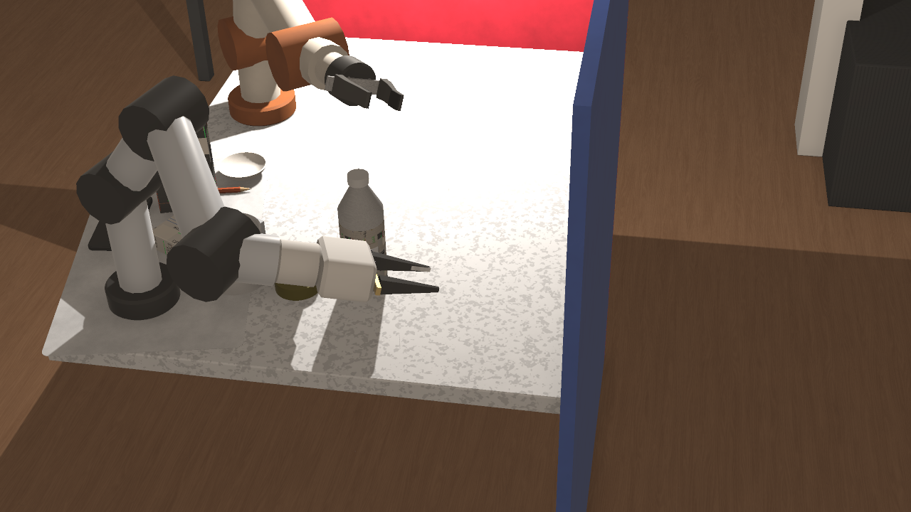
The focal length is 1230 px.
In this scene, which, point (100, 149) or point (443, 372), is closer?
point (443, 372)

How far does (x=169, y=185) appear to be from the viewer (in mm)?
1471

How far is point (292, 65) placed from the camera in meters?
1.808

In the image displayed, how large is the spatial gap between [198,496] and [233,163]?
0.809 m

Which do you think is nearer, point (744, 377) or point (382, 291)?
point (382, 291)

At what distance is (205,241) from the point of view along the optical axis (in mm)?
1392

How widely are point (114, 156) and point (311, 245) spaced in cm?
33.6

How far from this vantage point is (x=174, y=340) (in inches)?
67.08

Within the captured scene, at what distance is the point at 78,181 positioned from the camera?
5.351 feet

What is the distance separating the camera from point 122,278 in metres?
1.726

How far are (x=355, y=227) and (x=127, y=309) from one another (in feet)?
1.120

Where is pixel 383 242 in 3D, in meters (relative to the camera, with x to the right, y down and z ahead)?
(-0.102, -0.020, 1.759)

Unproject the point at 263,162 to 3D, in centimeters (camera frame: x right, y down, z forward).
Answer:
(-32.0, -15.6, 205.1)

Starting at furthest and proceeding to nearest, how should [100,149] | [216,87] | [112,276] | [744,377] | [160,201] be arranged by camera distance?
1. [216,87]
2. [100,149]
3. [744,377]
4. [160,201]
5. [112,276]

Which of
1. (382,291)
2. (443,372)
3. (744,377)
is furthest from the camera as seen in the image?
(744,377)

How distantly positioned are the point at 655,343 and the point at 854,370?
44.9 centimetres

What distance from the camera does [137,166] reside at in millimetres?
1587

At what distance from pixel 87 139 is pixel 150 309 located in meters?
2.124

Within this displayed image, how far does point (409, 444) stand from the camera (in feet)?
8.638

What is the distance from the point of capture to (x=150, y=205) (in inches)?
77.69

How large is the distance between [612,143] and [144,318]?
84.3 cm

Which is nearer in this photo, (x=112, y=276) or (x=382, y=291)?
(x=382, y=291)

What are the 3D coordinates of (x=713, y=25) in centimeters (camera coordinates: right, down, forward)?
(88.8, -79.2, 423.6)
